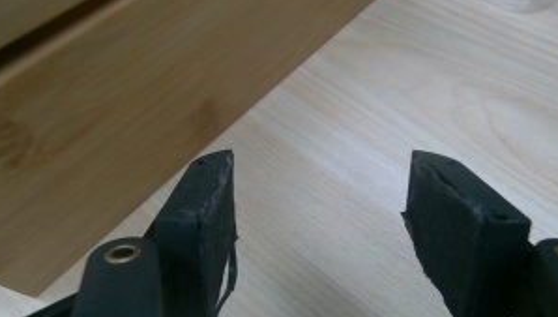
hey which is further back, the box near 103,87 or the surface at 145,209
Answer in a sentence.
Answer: Measured from the camera, the farther of the box near 103,87 and the surface at 145,209 is the surface at 145,209.
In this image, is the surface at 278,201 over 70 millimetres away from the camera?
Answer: yes
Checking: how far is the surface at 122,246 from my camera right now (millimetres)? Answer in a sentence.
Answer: Measured from the camera, the surface at 122,246 is 70 millimetres away.
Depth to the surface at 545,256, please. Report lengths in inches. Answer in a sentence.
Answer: The surface at 545,256 appears at a camera distance of 2.4 inches.
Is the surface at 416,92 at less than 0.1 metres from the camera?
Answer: no
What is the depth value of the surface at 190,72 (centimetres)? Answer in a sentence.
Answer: Looking through the camera, the surface at 190,72 is about 13.4 centimetres away.
